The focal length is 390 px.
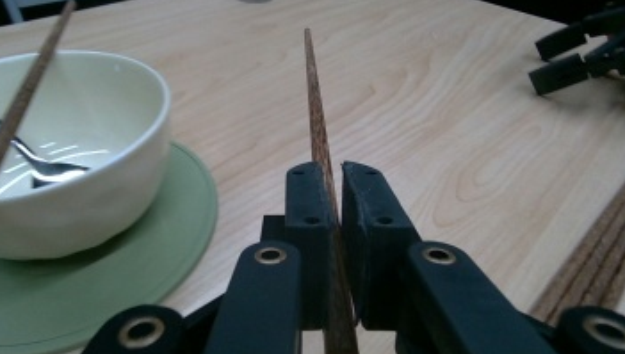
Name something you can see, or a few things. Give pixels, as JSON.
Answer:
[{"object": "chopstick", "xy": [317, 130]}]

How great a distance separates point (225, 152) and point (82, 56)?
4.00 inches

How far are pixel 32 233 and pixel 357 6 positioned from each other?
47.2 centimetres

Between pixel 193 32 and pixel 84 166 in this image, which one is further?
pixel 193 32

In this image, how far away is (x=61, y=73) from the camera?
0.21 metres

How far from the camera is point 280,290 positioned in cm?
6.3

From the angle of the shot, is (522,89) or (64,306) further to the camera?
(522,89)

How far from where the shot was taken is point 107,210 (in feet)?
0.52

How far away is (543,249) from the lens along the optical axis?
0.739 feet

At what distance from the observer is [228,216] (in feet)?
0.73

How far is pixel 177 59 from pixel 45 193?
0.854ft

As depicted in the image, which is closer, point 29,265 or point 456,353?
point 456,353

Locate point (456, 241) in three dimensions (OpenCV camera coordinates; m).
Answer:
(0.081, 0.036, 0.223)

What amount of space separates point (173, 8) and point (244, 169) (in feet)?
1.03

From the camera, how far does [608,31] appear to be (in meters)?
0.37

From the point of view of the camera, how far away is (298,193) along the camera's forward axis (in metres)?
0.09

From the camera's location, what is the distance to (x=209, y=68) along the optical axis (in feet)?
1.15

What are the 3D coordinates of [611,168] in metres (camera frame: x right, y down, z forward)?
(0.215, -0.006, 0.289)
